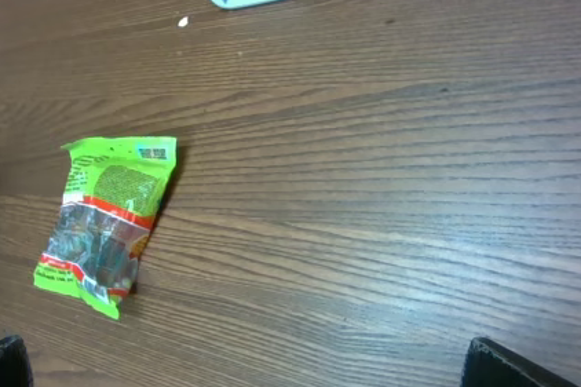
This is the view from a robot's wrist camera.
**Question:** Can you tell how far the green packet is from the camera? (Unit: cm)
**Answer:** 43.4 centimeters

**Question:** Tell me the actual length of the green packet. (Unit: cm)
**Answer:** 16.7 centimeters

